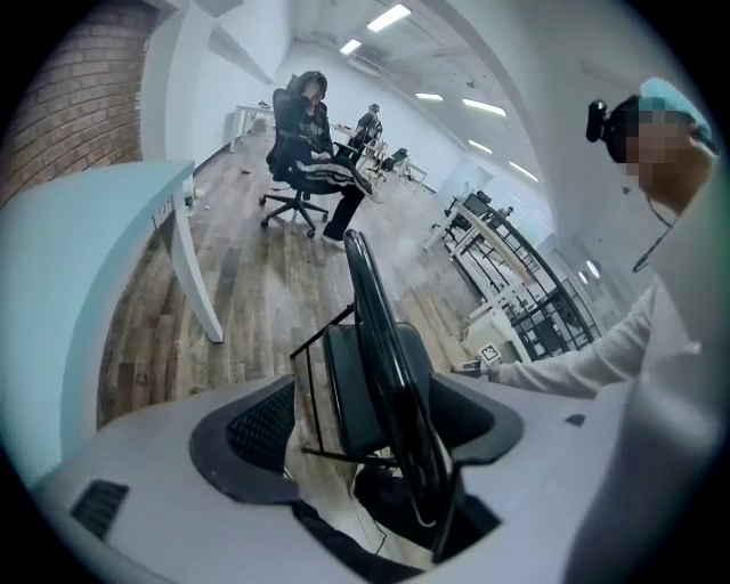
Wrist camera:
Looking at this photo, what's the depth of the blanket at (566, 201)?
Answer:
I don't see the blanket anywhere in the frame.
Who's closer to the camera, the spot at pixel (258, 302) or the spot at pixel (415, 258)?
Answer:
Between the spot at pixel (258, 302) and the spot at pixel (415, 258), the one more in the foreground is the spot at pixel (258, 302).
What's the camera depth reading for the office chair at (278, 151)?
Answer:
The office chair at (278, 151) appears at a camera distance of 0.97 meters.
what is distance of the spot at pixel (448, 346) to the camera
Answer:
Looking through the camera, the spot at pixel (448, 346) is about 1.39 meters away.
